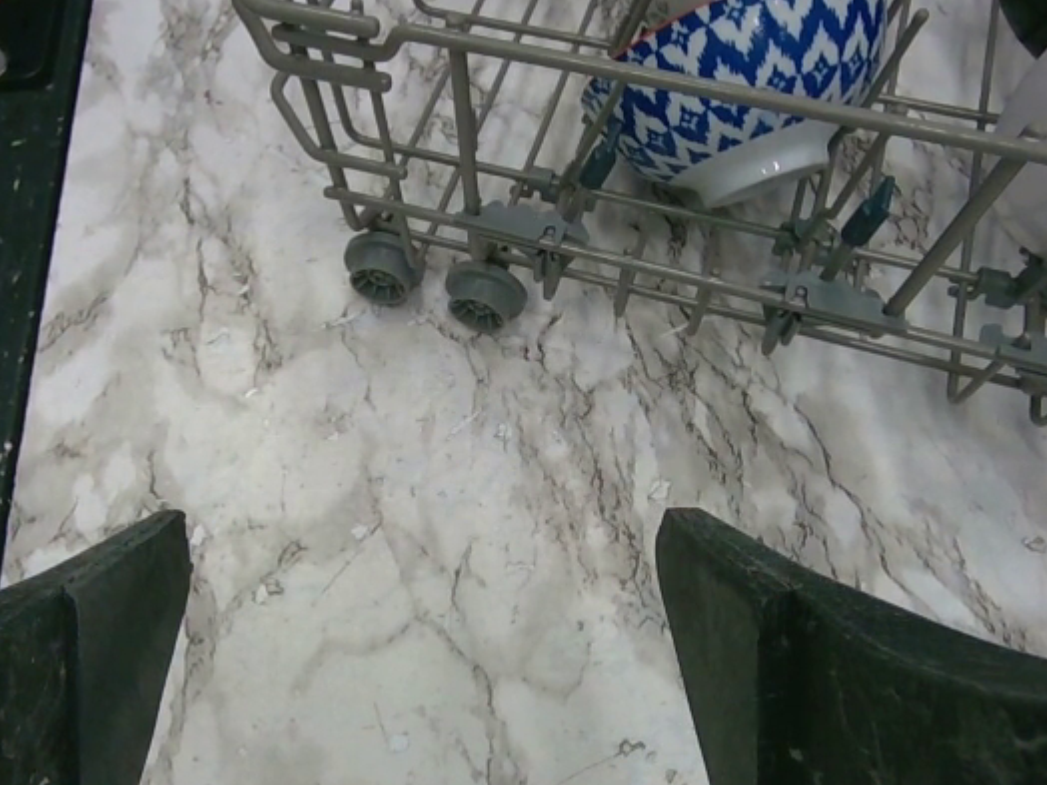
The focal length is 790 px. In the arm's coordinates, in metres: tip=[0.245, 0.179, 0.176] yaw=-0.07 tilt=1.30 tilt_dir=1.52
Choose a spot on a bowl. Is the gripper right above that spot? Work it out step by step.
Bowl: at (804, 32)
Going straight down, the gripper lands at: (459, 653)
Error right in the picture ≈ 0.120 m
Error up in the picture ≈ 0.178 m
Picture right, in the arm's axes = (cos(yaw), sin(yaw)) = (cos(-0.07), sin(-0.07)) = (0.998, -0.070)
Picture up, in the arm's axes = (-sin(yaw), cos(yaw)) = (0.070, 0.998)
Move = error right × picture right + error up × picture up = 0.120 × (0.998, -0.070) + 0.178 × (0.070, 0.998) = (0.132, 0.169) m
Goal = tip + move = (0.245, 0.179) + (0.132, 0.169) = (0.377, 0.348) m
Length of the move = √(0.132² + 0.169²) = 0.214 m
Lined up (within 0.02 m)? 0.214 ≥ 0.02, so no
